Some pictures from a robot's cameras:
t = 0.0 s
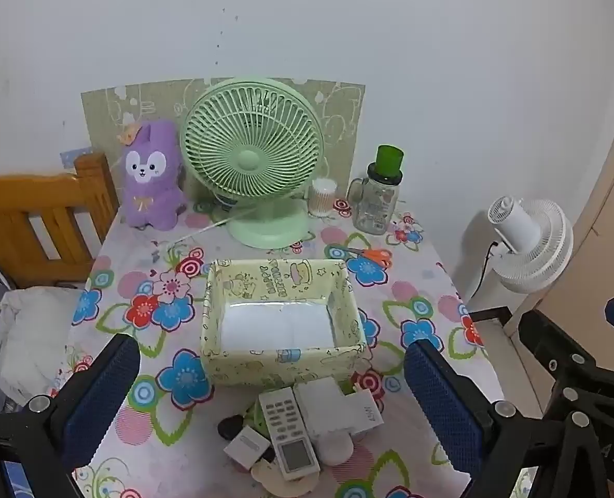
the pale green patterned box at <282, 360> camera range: 351 mm.
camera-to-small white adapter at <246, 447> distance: 322 mm.
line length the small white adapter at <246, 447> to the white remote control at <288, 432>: 53 mm.
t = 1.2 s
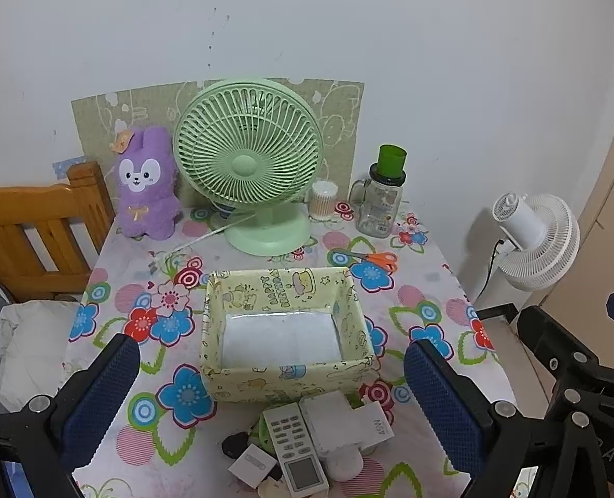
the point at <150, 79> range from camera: 482 mm.
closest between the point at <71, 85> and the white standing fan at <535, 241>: The point at <71, 85>.
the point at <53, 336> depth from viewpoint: 445 mm.
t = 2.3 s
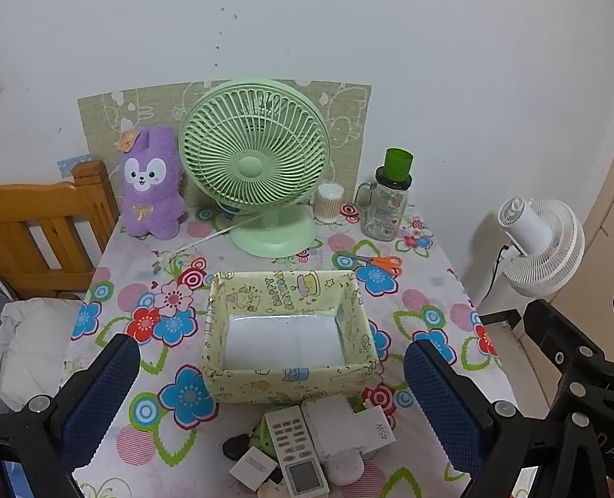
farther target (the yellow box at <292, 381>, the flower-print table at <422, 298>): The flower-print table.
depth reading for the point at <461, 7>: 462 mm.
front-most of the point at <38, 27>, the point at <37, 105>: The point at <38, 27>.
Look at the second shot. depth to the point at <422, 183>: 770 mm.
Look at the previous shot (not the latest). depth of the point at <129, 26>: 400 mm.
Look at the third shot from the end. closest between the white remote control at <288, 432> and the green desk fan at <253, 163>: The white remote control.
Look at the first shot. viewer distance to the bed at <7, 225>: 587 mm.
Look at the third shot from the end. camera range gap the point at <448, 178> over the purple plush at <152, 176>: 244 mm.
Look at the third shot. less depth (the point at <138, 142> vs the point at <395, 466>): The point at <395, 466>.
